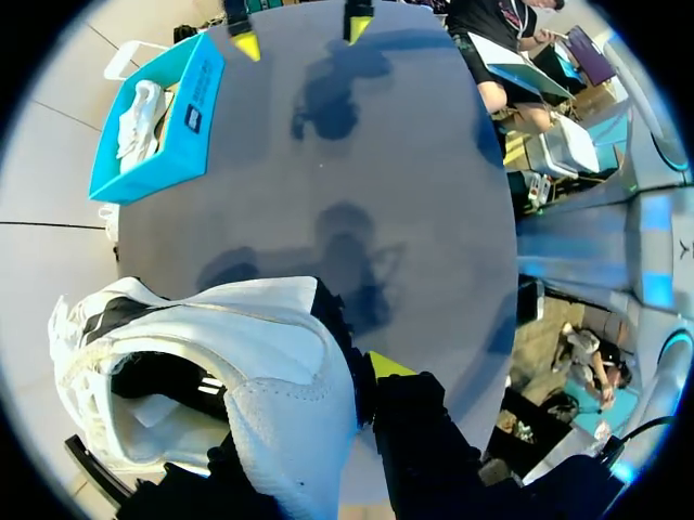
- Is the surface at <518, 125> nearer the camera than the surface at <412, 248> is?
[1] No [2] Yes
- [1]
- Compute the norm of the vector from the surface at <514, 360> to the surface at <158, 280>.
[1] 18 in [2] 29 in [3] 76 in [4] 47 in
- [3]
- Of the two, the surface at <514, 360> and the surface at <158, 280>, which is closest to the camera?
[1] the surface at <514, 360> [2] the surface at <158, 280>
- [2]
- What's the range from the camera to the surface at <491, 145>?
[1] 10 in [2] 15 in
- [2]
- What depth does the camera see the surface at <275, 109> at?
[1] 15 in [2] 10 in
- [1]
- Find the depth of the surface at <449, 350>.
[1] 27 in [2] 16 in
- [2]
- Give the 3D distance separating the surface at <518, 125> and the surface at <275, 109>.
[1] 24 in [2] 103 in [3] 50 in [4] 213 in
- [3]
